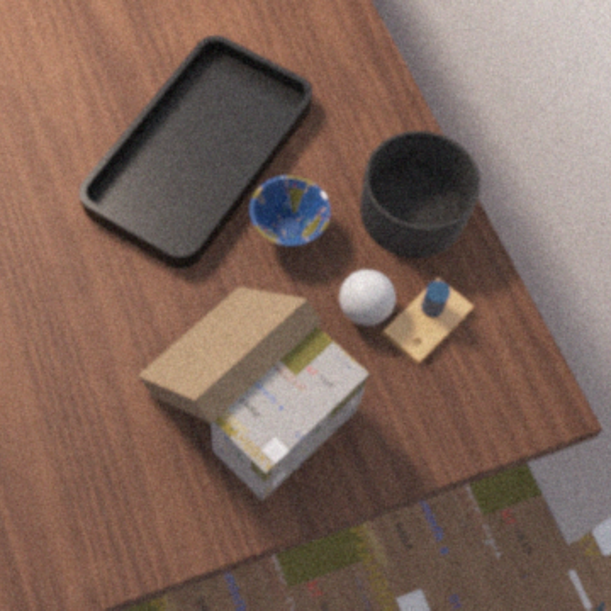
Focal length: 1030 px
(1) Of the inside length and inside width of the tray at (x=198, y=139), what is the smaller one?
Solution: Around 13.7 centimetres
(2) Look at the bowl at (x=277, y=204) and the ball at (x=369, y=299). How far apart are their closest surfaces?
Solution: Around 5.4 centimetres
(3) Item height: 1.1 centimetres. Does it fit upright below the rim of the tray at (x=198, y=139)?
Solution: Yes
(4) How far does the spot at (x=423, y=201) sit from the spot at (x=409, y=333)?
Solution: Around 16.4 centimetres
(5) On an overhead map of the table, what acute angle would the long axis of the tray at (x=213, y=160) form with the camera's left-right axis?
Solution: Around 59°
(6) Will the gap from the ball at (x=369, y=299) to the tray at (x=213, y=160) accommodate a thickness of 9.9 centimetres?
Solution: Yes
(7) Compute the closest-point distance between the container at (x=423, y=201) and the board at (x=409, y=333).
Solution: Around 2.9 centimetres
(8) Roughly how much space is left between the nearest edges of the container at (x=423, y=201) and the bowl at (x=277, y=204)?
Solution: Around 3.7 centimetres
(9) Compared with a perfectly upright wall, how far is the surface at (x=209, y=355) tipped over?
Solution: Around 40°
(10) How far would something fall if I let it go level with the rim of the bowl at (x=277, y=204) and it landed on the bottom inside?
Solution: Around 4.0 centimetres
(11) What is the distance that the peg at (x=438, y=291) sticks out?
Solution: Around 3.7 centimetres
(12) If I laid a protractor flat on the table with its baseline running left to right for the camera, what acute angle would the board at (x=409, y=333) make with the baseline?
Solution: Around 47°
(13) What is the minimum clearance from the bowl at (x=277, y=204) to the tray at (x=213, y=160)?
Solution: Around 2.2 centimetres
